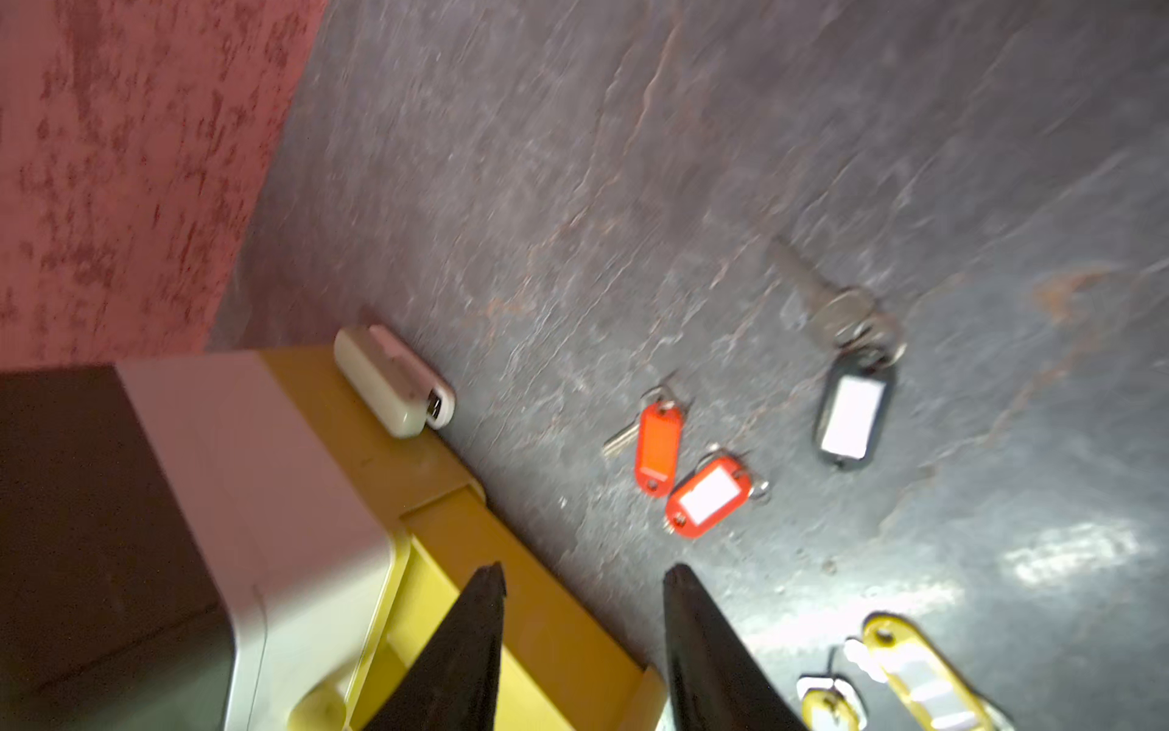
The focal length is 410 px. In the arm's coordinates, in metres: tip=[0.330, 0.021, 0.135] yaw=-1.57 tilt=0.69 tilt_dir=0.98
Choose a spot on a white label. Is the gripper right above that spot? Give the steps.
White label: pixel (858, 391)
Spot straight below the gripper: (725, 448)
Offset right in the picture ≈ 0.051 m
Offset up in the picture ≈ 0.032 m
Picture right, in the arm's axes = (cos(yaw), sin(yaw)) = (cos(-1.57), sin(-1.57)) = (0.001, -1.000)
Picture up, in the arm's axes = (-sin(yaw), cos(yaw)) = (1.000, 0.001)
Move = offset right × picture right + offset up × picture up = 0.051 × (0.001, -1.000) + 0.032 × (1.000, 0.001) = (0.032, -0.051) m
New position = tip + move = (0.330, 0.021) + (0.032, -0.051) = (0.362, -0.030) m
Length of the move = √(0.032² + (-0.051)²) = 0.060 m
Lined up (within 0.02 m)? 0.060 ≥ 0.02, so no
